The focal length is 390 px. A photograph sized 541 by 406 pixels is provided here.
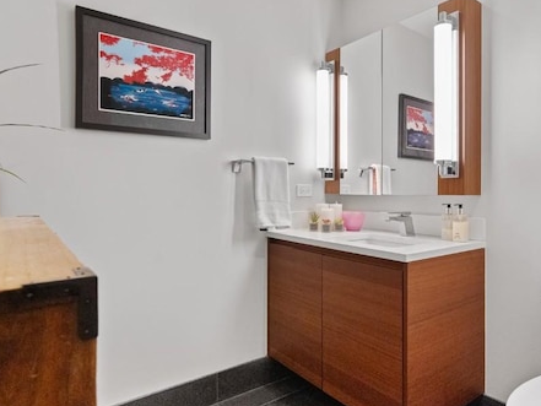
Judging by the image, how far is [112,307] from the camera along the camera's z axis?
180cm

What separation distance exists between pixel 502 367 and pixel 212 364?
4.66 feet

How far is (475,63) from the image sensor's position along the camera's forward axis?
1806 mm

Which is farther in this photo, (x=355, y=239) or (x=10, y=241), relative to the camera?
(x=355, y=239)

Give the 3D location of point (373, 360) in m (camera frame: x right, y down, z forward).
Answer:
(0.43, 0.65, 1.59)

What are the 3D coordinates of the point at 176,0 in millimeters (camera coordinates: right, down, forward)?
(-449, -969, 1980)

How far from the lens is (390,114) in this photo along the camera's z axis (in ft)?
7.12

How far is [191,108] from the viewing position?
6.56 feet

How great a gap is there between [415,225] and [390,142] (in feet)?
1.56

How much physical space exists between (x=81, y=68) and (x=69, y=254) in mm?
1362

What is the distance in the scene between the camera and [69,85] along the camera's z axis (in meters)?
1.72

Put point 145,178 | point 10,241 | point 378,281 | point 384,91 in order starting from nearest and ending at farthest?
point 10,241, point 378,281, point 145,178, point 384,91

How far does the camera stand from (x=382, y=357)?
1541 mm

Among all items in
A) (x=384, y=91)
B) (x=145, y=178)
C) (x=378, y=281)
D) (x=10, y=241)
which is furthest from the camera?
(x=384, y=91)

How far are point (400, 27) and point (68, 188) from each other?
183 centimetres

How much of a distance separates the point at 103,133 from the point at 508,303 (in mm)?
1953

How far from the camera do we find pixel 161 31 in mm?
1919

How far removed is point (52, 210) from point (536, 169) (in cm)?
202

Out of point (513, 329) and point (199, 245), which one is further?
point (199, 245)

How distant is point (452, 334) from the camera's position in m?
1.62

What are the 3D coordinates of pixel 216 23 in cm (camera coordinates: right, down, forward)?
(-27, -92, 211)

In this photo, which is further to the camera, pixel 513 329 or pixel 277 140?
pixel 277 140

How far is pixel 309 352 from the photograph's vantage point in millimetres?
1947
